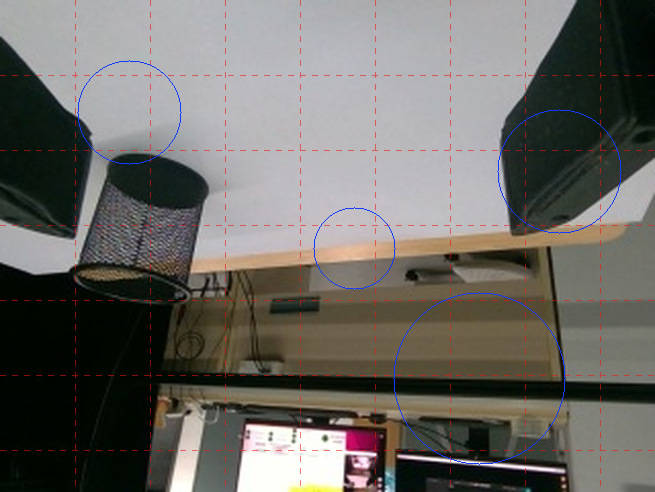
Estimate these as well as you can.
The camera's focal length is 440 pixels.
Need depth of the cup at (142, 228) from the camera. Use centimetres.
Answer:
32.4 centimetres
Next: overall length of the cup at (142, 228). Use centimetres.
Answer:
12.5 centimetres
